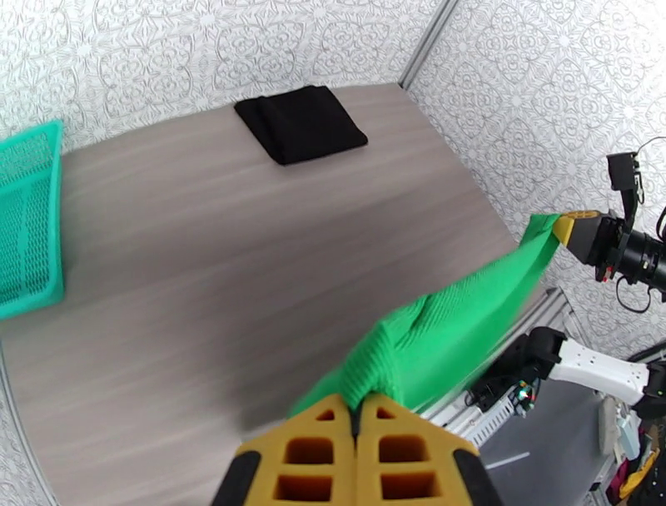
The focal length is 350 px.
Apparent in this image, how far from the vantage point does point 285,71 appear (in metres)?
0.730

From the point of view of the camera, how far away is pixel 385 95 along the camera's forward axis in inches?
36.58

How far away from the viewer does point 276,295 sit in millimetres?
549

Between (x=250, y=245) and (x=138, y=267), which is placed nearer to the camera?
(x=138, y=267)

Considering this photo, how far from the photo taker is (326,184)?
0.693 m

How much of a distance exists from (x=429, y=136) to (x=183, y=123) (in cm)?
62.3

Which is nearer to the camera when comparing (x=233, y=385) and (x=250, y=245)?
(x=233, y=385)

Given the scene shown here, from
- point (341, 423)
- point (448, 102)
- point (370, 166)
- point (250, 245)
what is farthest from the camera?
point (448, 102)

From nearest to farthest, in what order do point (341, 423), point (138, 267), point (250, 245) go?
point (341, 423) < point (138, 267) < point (250, 245)

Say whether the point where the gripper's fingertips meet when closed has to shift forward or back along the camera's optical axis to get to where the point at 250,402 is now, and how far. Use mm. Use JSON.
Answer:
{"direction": "forward", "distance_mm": 363}

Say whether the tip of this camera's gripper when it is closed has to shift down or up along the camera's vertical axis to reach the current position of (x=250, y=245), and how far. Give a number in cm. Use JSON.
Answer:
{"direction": "up", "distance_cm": 5.2}

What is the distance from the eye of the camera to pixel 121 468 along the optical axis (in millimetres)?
330

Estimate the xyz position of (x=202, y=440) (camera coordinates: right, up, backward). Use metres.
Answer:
(-0.198, -0.271, -0.402)

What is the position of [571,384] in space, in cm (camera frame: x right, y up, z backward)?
(55.1, -33.1, -65.4)

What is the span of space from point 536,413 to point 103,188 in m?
0.974

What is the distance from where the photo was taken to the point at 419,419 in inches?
2.89

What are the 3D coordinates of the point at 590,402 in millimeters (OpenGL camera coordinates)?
(636, -399, -649)

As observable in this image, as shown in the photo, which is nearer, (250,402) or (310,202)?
(250,402)

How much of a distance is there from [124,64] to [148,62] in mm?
50

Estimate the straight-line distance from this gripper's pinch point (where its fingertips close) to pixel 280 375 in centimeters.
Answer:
43.3

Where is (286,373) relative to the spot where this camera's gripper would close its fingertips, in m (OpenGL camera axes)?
(-0.087, -0.139, -0.403)

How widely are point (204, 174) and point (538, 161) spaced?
2.526ft

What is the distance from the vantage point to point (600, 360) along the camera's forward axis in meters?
0.451

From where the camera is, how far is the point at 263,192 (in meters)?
0.634

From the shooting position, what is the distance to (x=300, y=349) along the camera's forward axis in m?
0.519

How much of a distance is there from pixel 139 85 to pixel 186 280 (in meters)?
0.397

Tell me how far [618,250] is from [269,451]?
409mm
